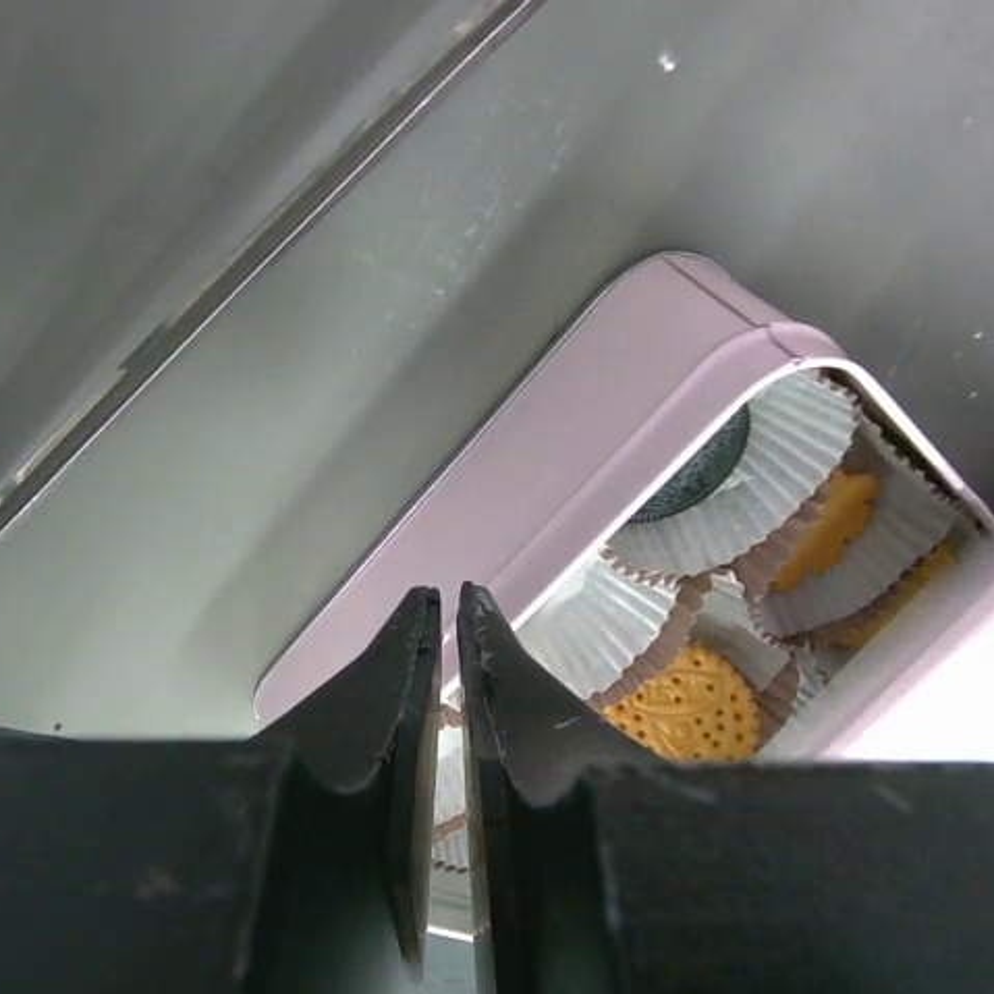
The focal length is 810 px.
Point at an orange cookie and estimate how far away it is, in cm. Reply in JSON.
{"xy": [853, 492], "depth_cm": 21.7}
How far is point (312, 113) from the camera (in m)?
0.154
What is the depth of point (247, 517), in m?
0.202
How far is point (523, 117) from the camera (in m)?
0.164
